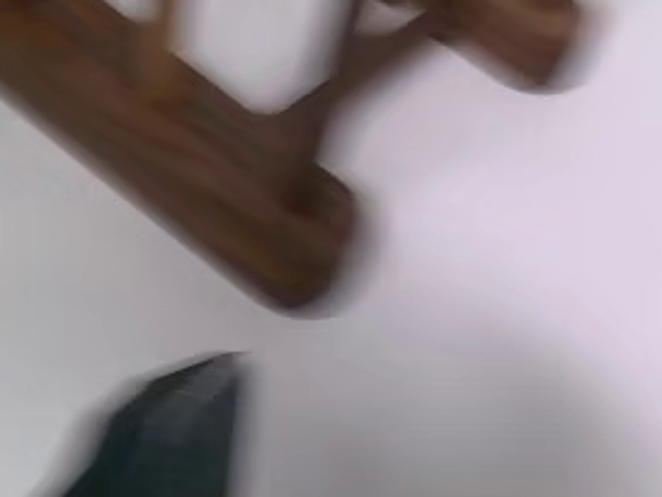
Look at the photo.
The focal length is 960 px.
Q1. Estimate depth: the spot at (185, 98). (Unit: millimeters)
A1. 197mm

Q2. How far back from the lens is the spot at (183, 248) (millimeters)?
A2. 193mm

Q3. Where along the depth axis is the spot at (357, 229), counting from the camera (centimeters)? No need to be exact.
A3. 19cm

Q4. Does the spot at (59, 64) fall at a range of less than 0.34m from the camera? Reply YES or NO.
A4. YES

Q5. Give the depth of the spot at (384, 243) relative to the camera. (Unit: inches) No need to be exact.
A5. 8in

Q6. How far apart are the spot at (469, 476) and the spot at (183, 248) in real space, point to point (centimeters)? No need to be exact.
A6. 7cm

